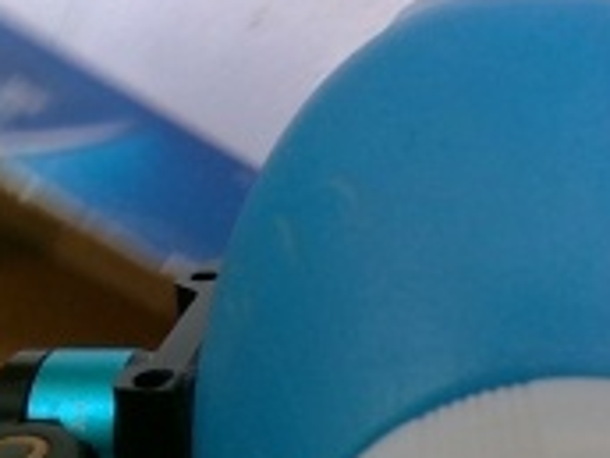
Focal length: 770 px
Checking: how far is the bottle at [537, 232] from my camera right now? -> 80 mm
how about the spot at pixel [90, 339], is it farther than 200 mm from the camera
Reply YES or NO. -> YES
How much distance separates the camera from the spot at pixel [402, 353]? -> 80 mm
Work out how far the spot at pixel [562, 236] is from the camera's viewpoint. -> 79 mm
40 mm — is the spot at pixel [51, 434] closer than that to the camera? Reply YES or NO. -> NO
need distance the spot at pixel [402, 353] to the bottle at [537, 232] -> 19 mm
